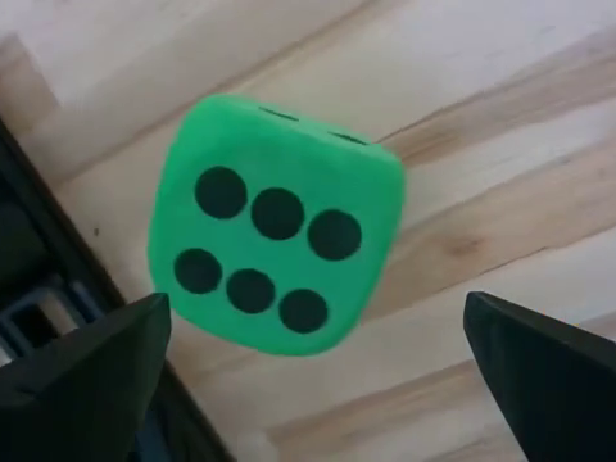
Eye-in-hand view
### How far from the camera would you say the point at [469, 125] is? Roughly is fine.
0.19 m.

### What's the camera's distance to the point at [114, 51]? Roughly is fine.
0.19 m.

### What is the depth value of the point at [485, 148]? Roughly is fine.
0.20 m.

### The point at [162, 231] is how far from the camera? Roughly is fine.
0.14 m.

### Camera distance of the point at [513, 135]? Roughly is fine.
0.19 m.

### For this image, determine the depth of the point at [170, 72]. Roughly is fine.
0.19 m.

### What distance separates the point at [49, 189] from the camera? Roughly is fine.
0.22 m.

